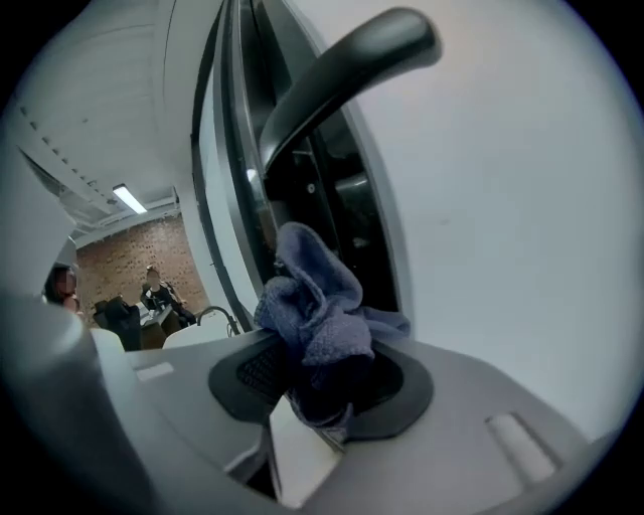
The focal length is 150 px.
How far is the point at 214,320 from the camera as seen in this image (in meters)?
1.178

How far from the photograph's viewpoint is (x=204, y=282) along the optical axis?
81.10 inches

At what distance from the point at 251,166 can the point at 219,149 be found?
0.282ft

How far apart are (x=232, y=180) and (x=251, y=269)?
0.106m

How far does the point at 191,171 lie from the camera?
1.883 metres

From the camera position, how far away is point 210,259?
2.096 m

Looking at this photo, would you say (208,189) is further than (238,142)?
Yes

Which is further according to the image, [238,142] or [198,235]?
[198,235]

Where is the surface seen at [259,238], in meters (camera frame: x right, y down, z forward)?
(-0.069, -0.015, 0.158)

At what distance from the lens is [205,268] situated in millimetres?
2066

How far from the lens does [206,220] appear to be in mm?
1369

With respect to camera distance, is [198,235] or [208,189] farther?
[198,235]

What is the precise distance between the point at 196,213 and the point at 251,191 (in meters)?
2.723

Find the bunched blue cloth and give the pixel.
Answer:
(314, 307)

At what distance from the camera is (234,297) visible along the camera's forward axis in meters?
1.500

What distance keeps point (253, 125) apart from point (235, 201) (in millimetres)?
82

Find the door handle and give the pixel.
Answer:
(347, 65)

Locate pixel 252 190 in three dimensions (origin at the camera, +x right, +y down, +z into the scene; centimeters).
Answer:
(-7.4, -6.5, 14.5)

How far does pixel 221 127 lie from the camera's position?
0.139 meters
